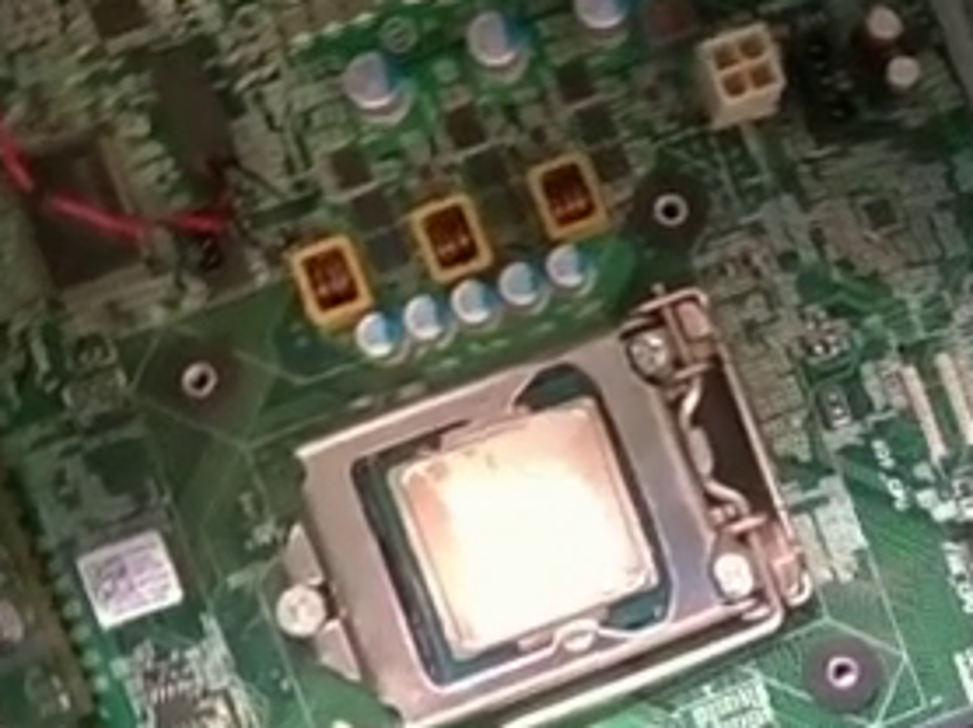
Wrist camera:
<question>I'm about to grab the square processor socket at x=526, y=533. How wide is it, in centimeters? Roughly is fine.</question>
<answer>About 3 cm</answer>
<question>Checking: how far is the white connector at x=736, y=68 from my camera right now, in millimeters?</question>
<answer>About 200 mm</answer>
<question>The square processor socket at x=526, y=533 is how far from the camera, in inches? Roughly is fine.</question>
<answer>About 8 in</answer>
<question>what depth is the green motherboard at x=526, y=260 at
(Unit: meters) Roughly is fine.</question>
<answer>About 0.21 m</answer>
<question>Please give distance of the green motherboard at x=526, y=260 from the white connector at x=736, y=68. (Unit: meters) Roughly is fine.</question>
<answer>About 0.04 m</answer>
